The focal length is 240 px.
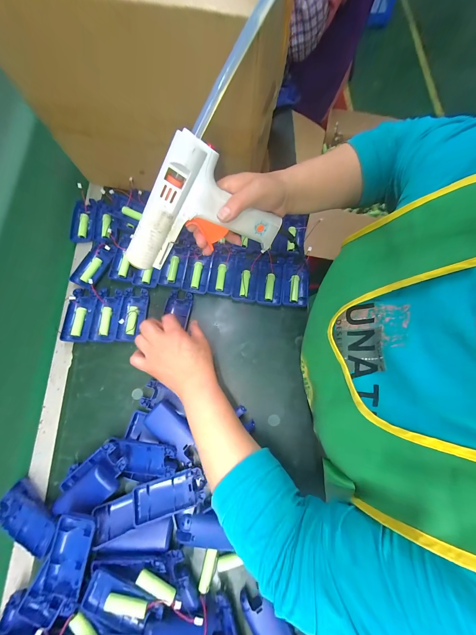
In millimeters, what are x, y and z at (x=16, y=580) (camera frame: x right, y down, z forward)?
(-303, 359, 327)

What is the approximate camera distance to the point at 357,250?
0.290 meters

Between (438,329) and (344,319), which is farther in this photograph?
(344,319)

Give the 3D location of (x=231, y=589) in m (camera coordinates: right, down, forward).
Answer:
(-0.010, 0.376, 0.331)

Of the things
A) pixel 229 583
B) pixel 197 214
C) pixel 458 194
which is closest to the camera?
pixel 458 194

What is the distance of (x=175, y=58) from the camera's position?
0.264 metres

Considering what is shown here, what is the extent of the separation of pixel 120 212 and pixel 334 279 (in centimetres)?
42.1

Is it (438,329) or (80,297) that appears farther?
(80,297)

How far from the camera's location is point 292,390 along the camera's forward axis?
0.393 metres

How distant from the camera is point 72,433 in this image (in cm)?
37.7

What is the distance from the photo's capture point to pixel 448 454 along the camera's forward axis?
0.165 metres

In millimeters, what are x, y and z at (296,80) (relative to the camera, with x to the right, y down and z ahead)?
(154, -620, 627)

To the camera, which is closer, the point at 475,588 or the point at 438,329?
the point at 475,588

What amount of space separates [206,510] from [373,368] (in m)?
0.286

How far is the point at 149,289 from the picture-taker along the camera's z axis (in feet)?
1.442

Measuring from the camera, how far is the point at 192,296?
0.428m

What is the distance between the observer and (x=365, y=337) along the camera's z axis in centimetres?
26.0

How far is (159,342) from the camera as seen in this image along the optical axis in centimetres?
33.7

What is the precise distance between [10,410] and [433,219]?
2.444 ft

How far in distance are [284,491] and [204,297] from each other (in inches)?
12.14

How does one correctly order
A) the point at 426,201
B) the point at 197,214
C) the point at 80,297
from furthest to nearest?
the point at 80,297, the point at 197,214, the point at 426,201

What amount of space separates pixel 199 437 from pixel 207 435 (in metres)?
0.011

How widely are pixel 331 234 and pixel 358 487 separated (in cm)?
52.7
